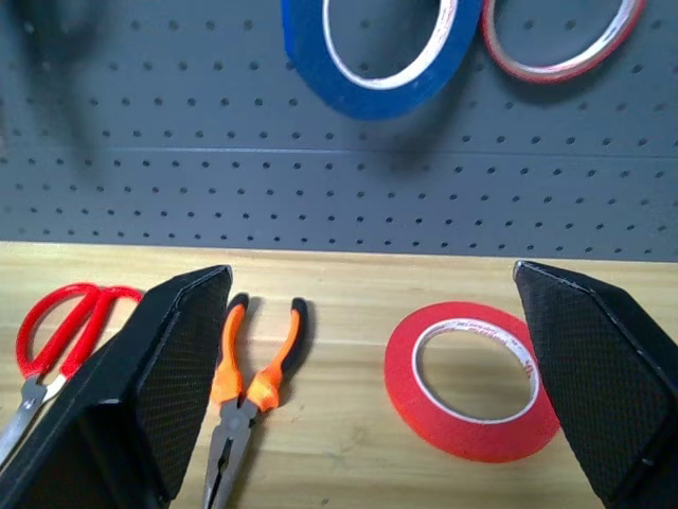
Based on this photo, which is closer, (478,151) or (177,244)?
(478,151)

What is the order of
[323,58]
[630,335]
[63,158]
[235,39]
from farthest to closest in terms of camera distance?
[63,158] → [235,39] → [323,58] → [630,335]

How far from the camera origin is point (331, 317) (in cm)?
31.3

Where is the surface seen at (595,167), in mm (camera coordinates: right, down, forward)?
(197, -65, 308)

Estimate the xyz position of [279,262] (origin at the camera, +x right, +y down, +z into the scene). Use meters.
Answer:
(-0.046, 0.007, 0.359)

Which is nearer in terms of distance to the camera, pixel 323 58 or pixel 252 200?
pixel 323 58

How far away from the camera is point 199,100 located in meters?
0.29

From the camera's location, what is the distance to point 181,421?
71mm

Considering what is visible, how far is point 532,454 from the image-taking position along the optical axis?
232 millimetres

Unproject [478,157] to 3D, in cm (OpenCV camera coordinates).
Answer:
(10.8, -7.2, 30.8)

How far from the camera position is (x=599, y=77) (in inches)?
10.50

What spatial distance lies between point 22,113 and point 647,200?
1.579ft

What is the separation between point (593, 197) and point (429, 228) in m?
0.13

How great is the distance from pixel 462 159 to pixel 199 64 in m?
0.20

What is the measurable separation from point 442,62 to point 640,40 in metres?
0.13

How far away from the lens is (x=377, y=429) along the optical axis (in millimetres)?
246

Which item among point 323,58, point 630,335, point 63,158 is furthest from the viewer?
point 63,158

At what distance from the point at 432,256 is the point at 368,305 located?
0.08 meters

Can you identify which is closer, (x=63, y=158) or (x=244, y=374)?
(x=244, y=374)

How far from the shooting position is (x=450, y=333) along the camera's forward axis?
0.30 m

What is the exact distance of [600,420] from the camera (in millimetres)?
70

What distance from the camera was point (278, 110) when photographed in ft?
0.96

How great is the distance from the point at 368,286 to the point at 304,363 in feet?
0.28
